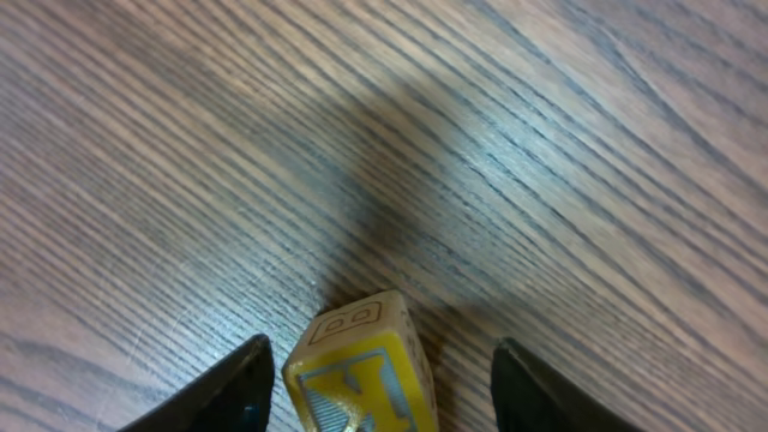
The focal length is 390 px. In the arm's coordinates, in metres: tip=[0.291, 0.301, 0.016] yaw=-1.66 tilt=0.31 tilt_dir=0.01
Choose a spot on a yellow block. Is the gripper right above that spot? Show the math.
Yellow block: pixel (361, 378)
Going straight down, the gripper lands at: (380, 357)
Error right in the picture: about -0.004 m
Error up in the picture: about -0.002 m
Picture right, in the arm's axes = (cos(yaw), sin(yaw)) = (cos(-1.66), sin(-1.66)) = (-0.089, -0.996)
Picture up, in the arm's axes = (-sin(yaw), cos(yaw)) = (0.996, -0.089)
Move = error right * picture right + error up * picture up = -0.004 * (-0.089, -0.996) + (-0.002) * (0.996, -0.089) = (-0.002, 0.004) m
Goal = tip + move = (0.291, 0.301) + (-0.002, 0.004) = (0.289, 0.305) m
Length of the move = sqrt((-0.002)^2 + 0.004^2) = 0.004 m
Lined up (within 0.02 m)? 0.004 < 0.02, so yes
